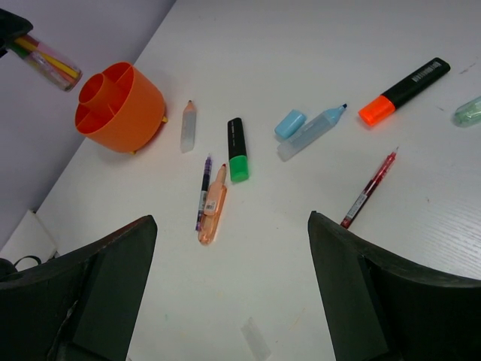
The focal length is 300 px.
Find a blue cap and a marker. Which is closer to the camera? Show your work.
Blue cap: at (291, 123), depth ≈ 39.0 cm
Marker: at (416, 82), depth ≈ 32.9 cm
Depths: 32.9 < 39.0
Closer to the camera: marker
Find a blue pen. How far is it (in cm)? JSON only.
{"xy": [206, 180], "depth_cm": 43.7}
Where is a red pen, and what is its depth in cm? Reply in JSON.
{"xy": [383, 171], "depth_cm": 31.8}
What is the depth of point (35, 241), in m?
0.608
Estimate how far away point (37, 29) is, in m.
0.565
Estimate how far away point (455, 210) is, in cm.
27.8
